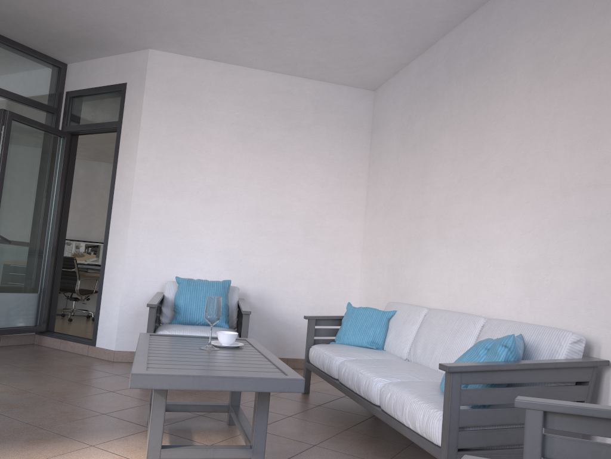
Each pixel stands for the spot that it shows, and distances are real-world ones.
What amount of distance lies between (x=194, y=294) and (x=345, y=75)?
2564 millimetres

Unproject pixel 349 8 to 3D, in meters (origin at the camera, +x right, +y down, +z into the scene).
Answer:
(0.33, -1.64, 3.93)

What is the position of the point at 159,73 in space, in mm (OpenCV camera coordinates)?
(-1381, -1472, 4990)

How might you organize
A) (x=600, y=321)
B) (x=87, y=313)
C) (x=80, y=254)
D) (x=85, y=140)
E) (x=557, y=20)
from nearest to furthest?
(x=600, y=321)
(x=557, y=20)
(x=85, y=140)
(x=87, y=313)
(x=80, y=254)

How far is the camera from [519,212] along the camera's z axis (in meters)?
3.11

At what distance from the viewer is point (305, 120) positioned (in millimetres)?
5353

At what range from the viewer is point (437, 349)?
10.6ft

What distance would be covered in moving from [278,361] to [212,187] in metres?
2.74

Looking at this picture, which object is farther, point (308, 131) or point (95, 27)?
point (308, 131)

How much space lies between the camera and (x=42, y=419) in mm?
2908

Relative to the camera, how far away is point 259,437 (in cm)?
240

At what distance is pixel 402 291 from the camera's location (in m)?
4.46

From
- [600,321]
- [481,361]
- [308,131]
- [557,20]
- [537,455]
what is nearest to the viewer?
[537,455]

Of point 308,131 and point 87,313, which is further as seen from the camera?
point 87,313

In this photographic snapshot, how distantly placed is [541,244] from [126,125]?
3804 millimetres

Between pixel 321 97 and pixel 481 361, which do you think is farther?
pixel 321 97

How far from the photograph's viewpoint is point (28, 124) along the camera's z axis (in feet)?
16.3

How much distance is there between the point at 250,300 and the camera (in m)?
5.09

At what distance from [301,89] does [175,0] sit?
167 centimetres

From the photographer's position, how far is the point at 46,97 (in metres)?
5.39

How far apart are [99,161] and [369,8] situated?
269 inches

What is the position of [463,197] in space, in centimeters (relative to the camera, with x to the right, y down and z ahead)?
(111, -22, 370)

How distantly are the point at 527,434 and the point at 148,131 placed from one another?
426cm
